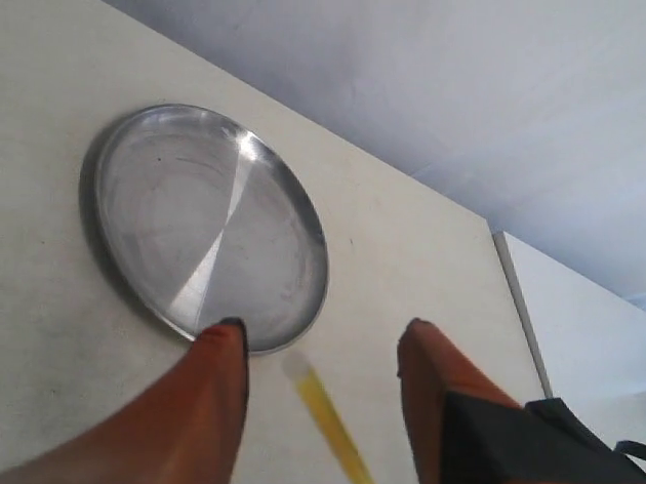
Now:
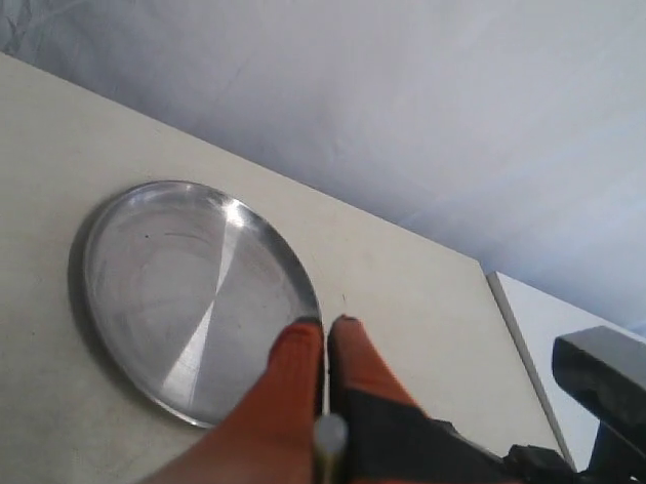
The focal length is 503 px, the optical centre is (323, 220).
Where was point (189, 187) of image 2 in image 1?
[203, 114]
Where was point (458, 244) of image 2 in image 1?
[468, 201]
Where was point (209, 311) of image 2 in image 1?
[218, 240]
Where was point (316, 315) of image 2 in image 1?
[323, 255]
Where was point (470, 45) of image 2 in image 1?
out of view
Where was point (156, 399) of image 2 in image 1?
[163, 317]
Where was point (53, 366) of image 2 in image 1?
[63, 276]
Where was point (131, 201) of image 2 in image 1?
[145, 122]
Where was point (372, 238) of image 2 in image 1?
[384, 185]
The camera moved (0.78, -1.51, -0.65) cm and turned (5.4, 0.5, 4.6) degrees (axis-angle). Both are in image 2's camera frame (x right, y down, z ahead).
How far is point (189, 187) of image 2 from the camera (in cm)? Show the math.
Match in image 1: (203, 114)
Lens distortion: small
With the camera's turn undone = (203, 114) rotated by (-5.4, -0.5, -4.6) degrees = (194, 172)
Disparity in y = 172 - 187 = -15 px
Pixels from centre = 172 - 220 = -48 px
Depth = (focal length · move down - pixels from centre · move ahead) / disparity = (503 · (-1.51) - (-48) · (-0.65)) / (-15) = (-759.53 - 31.2) / (-15) = -790.73 / (-15) = 52.7 cm
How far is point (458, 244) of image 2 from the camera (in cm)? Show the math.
Match in image 1: (468, 201)
Lens distortion: small
With the camera's turn undone = (468, 201) rotated by (-5.4, -0.5, -4.6) degrees = (463, 237)
Disparity in y = 237 - 244 = -7 px, too small to triangulate
Estimated depth ≈ 111.0 cm
